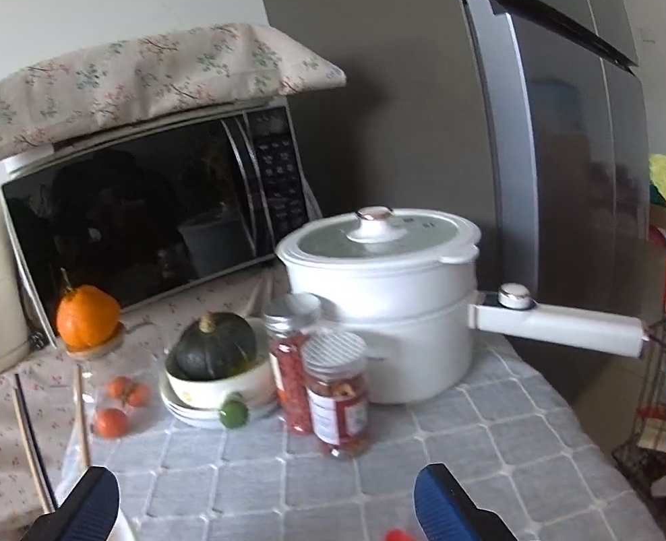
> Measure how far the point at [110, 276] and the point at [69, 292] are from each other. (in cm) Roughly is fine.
approximately 12 centimeters
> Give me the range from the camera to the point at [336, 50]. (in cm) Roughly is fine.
approximately 75 centimeters
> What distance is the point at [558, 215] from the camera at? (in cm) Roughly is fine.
approximately 58 centimeters
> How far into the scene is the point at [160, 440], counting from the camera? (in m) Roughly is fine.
approximately 0.43 meters
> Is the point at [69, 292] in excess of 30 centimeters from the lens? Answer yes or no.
yes
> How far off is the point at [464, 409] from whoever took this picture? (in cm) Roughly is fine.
approximately 43 centimeters
